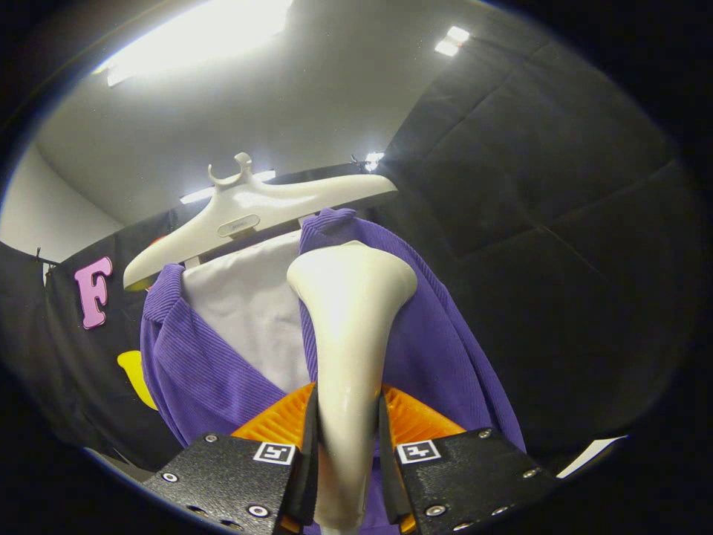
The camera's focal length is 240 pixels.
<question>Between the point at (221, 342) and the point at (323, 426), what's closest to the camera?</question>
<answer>Looks like the point at (323, 426).</answer>
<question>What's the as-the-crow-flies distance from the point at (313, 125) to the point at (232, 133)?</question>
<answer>Looks like 0.83 meters.</answer>
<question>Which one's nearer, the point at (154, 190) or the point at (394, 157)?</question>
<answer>Pretty sure it's the point at (394, 157).</answer>
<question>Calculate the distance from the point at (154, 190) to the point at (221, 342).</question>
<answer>The distance is about 2.85 meters.</answer>
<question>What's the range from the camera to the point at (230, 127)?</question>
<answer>It's 1.64 meters away.</answer>
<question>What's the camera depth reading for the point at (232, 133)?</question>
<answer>Looks like 1.74 meters.</answer>
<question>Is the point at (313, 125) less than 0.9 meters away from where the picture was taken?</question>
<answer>No.</answer>
